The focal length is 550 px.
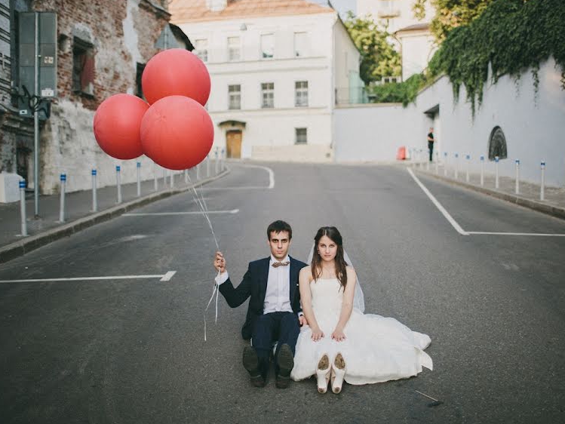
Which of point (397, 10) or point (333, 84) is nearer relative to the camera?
point (333, 84)

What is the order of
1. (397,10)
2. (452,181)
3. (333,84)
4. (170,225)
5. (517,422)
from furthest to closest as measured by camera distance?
(397,10) > (333,84) > (452,181) > (170,225) > (517,422)

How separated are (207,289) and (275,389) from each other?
2.70m

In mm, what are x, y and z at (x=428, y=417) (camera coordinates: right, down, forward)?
(915, 1292, 3458)

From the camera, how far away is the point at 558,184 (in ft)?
55.6

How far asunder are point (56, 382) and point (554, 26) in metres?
17.2

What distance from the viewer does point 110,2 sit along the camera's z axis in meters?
19.4

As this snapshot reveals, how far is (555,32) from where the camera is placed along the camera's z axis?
16.3 meters

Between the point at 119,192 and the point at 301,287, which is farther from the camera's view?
the point at 119,192

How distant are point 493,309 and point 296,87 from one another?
133 ft

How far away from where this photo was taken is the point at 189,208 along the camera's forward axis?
13.8 m

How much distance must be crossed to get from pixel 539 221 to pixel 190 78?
8777 millimetres

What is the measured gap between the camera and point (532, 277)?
680 centimetres

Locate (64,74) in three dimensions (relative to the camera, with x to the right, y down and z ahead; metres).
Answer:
(-6.80, -4.30, 17.11)

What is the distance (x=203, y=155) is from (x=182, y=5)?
4595 cm

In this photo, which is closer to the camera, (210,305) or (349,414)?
(349,414)

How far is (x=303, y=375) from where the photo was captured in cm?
405

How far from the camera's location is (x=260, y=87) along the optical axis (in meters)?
44.8

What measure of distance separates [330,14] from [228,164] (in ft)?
50.0

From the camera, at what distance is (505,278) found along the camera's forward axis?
673 centimetres

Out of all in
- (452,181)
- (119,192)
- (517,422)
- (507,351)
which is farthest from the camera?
(452,181)

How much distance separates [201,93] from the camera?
554 centimetres

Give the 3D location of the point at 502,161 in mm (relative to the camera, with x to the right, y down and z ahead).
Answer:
(8734, -2020, 21749)
